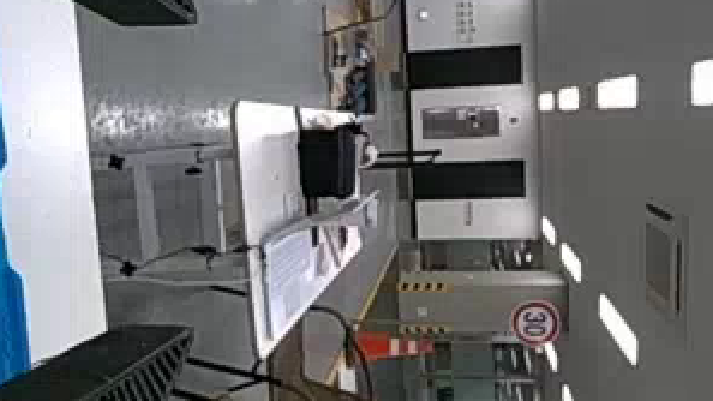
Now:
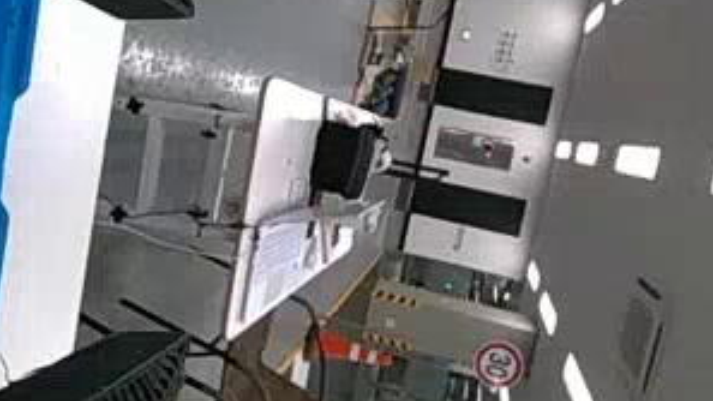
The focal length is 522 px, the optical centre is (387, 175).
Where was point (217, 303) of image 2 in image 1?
[244, 330]
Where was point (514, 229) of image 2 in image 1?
[520, 190]
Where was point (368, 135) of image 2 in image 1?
[347, 134]
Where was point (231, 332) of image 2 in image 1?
[263, 350]
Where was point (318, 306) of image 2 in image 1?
[346, 311]
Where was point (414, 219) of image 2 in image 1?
[419, 206]
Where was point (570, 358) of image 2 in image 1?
[602, 300]
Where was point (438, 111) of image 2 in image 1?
[415, 96]
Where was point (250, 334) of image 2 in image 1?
[287, 352]
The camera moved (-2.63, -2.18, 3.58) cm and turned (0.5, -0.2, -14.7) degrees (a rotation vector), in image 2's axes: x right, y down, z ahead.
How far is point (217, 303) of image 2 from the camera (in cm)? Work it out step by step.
Match in image 1: (244, 330)
Lens distortion: small
With the camera's turn undone = (244, 330) rotated by (-0.5, 0.2, 14.7) degrees = (210, 294)
Shift in y = 294 − 303 = -9 px, too small to triangulate
Depth ≈ 272.7 cm
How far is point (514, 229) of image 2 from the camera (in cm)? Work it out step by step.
Match in image 1: (520, 190)
Lens distortion: small
With the camera's turn undone = (520, 190) rotated by (-0.5, 0.2, 14.7) degrees = (513, 228)
Shift in x = 513 − 514 = -1 px, too small to triangulate
Depth ≈ 1019.9 cm
